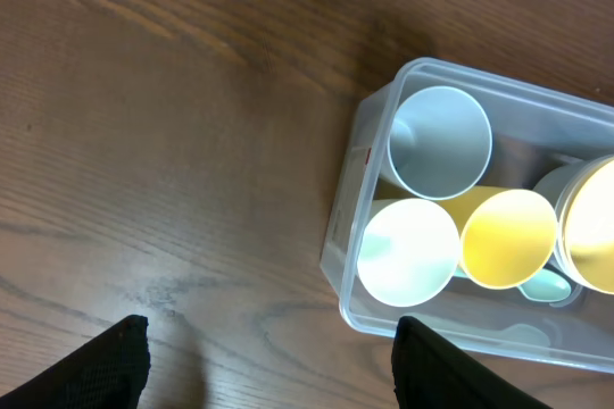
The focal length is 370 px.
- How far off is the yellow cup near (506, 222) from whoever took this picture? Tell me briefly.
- Estimated at 27.6 cm.
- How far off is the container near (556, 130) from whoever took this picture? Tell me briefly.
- Estimated at 30.0 cm.
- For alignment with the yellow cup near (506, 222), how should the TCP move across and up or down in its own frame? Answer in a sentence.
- Shift 18.0 cm right and 6.1 cm down.
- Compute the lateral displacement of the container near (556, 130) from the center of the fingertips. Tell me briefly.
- 23.7 cm right, roughly.
